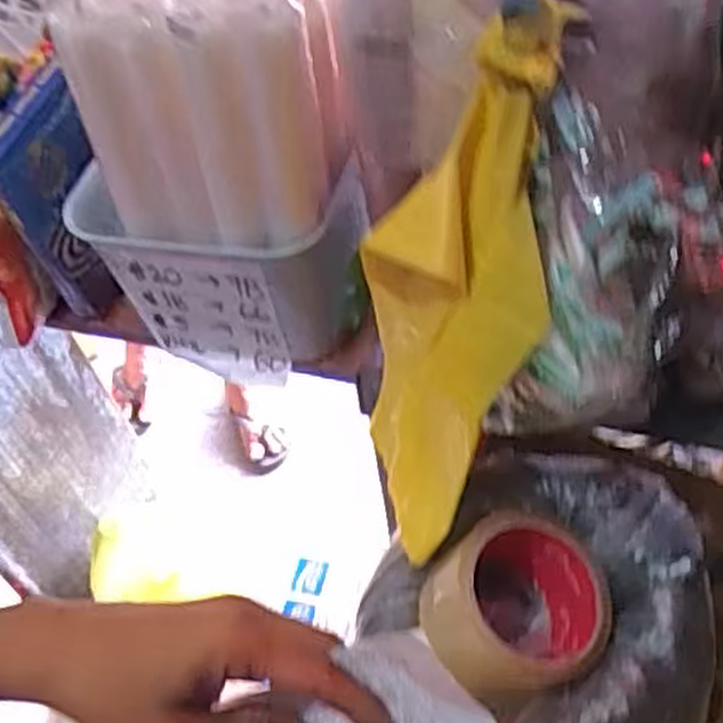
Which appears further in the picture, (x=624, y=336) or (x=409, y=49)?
(x=409, y=49)

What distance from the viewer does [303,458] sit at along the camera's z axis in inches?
65.91

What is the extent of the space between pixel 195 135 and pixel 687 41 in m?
0.24

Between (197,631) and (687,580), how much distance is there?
0.813 ft

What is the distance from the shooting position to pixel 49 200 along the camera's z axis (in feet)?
1.98

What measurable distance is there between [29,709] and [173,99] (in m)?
1.00

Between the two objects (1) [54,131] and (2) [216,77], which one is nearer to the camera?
(2) [216,77]

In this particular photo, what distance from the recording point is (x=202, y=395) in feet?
5.77

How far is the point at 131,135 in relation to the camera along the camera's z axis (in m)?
0.50

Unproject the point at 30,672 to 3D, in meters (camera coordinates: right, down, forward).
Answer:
(-0.136, 0.128, 0.367)

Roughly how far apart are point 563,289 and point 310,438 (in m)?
1.30

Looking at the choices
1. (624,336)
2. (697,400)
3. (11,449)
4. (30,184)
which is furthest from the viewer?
(11,449)

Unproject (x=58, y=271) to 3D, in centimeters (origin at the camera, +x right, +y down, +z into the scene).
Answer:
(-20.7, -6.0, 64.3)

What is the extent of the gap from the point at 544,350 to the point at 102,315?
37.5 centimetres

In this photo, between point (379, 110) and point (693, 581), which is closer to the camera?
point (693, 581)

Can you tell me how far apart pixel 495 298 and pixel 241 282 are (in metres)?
0.20

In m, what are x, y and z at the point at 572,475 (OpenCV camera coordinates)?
(0.125, 0.067, 0.509)

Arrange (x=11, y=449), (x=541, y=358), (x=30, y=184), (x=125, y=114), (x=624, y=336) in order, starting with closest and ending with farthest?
(x=624, y=336)
(x=541, y=358)
(x=125, y=114)
(x=30, y=184)
(x=11, y=449)

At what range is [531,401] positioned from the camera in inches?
17.87

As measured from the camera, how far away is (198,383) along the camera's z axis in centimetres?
175.5

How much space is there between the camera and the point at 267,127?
474 mm

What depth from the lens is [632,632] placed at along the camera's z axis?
1.449 ft

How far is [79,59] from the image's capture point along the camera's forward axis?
1.535ft
